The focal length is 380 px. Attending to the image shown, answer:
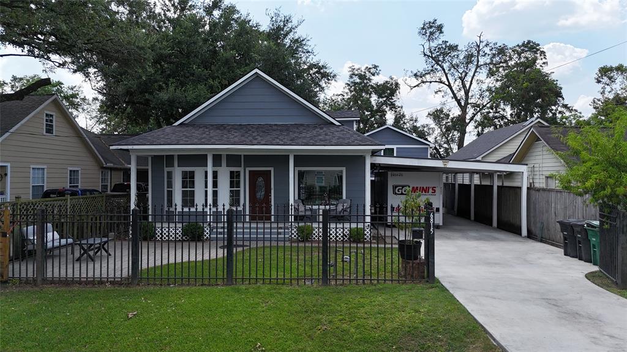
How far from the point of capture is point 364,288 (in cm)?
677

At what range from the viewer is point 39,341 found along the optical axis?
198 inches

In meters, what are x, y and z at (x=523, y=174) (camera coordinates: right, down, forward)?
(7.63, -0.04, 13.84)

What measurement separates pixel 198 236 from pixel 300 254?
4.51 m

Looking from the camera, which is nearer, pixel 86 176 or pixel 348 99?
pixel 86 176

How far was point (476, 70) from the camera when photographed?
40.2m

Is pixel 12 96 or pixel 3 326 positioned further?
pixel 12 96

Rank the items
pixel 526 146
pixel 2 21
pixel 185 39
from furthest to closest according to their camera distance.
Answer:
pixel 185 39 > pixel 526 146 > pixel 2 21

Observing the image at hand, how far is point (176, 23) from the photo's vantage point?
23781 mm

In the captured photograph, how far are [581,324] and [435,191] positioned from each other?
1099 cm

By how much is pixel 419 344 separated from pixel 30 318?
18.4 feet

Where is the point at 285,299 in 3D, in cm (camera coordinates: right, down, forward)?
(-47, 202, 625)

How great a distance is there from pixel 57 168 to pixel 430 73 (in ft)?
116

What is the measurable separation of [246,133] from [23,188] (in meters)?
10.2

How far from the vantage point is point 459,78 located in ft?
134

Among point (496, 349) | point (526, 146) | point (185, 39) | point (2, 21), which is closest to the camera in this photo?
point (496, 349)

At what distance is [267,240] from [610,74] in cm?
3690

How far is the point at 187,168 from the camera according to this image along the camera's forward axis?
14203 millimetres

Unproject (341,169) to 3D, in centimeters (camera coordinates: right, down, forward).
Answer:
(106, -23, 1445)

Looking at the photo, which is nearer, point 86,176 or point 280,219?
point 280,219

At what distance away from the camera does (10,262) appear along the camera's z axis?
9.28 meters

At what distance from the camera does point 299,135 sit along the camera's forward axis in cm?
1413

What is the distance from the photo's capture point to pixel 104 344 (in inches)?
193
